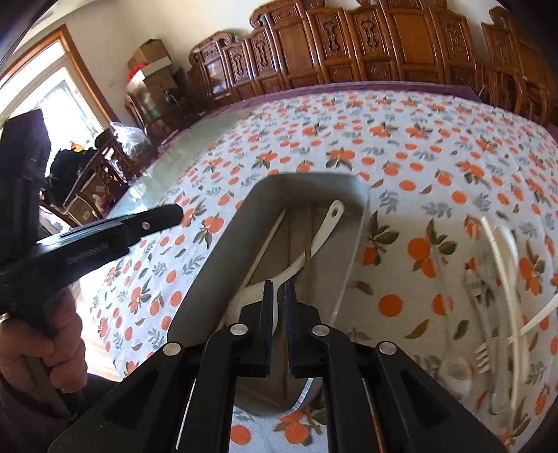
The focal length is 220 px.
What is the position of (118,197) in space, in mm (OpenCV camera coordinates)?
(-910, -214, 969)

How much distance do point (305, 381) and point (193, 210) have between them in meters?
0.316

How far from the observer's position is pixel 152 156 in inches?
58.83

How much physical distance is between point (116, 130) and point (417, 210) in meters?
2.172

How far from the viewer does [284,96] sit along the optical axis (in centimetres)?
102.8

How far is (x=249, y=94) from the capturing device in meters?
1.308

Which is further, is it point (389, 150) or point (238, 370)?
point (389, 150)

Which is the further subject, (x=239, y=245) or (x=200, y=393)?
(x=239, y=245)

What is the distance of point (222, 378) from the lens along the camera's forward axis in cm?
5.4

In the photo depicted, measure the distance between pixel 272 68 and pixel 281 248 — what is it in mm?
1398

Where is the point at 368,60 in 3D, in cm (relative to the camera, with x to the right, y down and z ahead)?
(48.5, -93.6, 78.6)

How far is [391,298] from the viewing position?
0.158 m

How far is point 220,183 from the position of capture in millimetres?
378

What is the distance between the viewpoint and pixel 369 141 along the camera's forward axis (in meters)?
0.306

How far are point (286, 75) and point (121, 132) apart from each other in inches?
57.40

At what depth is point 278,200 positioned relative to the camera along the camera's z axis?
25.2 cm

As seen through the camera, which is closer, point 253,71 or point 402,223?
point 402,223

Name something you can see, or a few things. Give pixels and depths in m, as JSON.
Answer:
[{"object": "metal tray", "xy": [220, 246], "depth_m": 0.194}, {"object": "white spoon", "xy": [326, 223], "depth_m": 0.218}]
